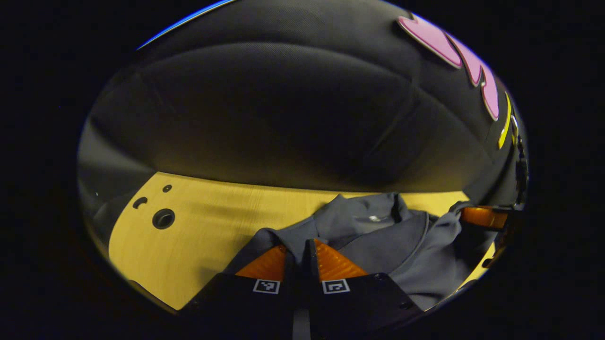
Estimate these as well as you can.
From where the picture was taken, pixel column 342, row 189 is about 29.2 centimetres away.
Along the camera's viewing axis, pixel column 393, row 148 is 18.4 centimetres out.
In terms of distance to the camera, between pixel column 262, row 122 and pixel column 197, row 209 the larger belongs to pixel column 197, row 209.
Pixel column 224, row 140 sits 16.9 centimetres from the camera.
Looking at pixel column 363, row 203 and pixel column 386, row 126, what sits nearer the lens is pixel column 386, row 126.
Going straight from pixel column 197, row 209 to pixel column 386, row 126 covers 32.5 centimetres.
